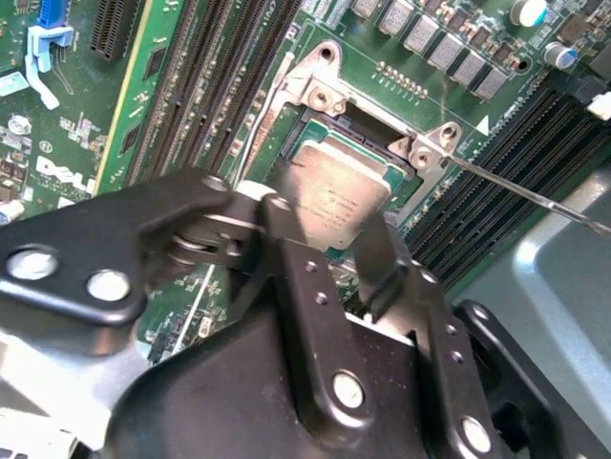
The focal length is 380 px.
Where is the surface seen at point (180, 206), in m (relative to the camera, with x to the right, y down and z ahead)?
(-0.030, -0.005, 0.091)

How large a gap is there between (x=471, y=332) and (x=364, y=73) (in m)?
0.094

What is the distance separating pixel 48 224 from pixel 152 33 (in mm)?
67

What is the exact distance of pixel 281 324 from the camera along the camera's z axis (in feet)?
0.254

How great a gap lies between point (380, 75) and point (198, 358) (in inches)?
4.53

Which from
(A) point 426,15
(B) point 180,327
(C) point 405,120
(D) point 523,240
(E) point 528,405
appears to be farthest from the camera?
(B) point 180,327

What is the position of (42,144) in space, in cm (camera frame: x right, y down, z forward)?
(-10.8, -3.4, 15.4)

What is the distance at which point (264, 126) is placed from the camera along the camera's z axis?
0.146 metres

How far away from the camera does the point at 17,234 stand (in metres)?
0.063

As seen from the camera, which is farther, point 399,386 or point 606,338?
point 606,338

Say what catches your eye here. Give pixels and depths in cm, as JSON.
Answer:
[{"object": "thin lever rod", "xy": [535, 196], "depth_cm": 11.0}, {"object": "cpu", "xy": [335, 196], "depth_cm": 15.5}]

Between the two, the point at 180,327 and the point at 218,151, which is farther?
the point at 180,327

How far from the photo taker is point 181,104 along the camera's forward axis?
140mm

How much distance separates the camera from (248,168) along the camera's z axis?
0.515ft

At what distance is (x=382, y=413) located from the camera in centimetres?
7.0

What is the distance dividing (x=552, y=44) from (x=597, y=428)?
12.7 cm

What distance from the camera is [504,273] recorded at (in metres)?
0.176

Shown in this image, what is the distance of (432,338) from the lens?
0.292 ft
